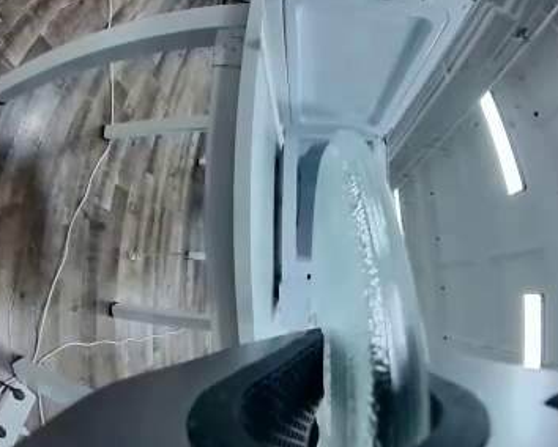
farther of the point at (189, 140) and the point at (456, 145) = The point at (456, 145)
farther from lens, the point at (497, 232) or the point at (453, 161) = The point at (453, 161)
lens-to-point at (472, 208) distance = 3.15 m
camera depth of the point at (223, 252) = 0.31 m
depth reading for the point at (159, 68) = 1.12 m
